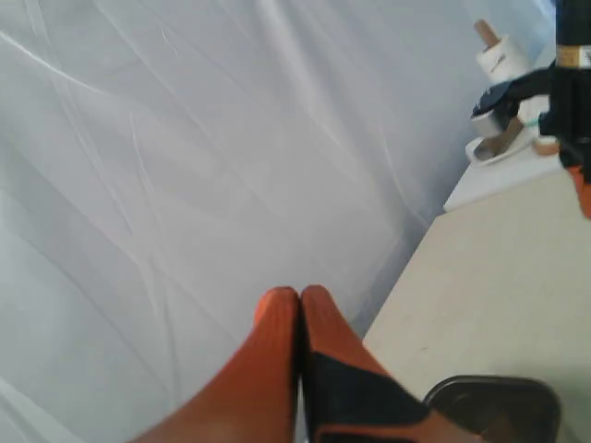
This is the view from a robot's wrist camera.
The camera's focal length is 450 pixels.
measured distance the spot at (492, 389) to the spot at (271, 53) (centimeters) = 77
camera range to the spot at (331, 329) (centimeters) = 9
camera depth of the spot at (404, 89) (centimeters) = 121
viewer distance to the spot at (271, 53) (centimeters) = 100
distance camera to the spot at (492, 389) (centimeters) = 51
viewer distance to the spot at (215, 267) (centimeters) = 82
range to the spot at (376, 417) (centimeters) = 6
